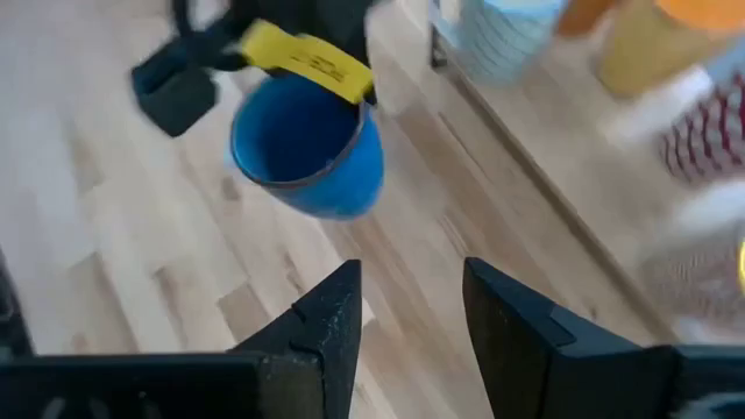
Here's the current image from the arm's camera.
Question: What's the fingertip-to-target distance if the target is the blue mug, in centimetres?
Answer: 20.1 centimeters

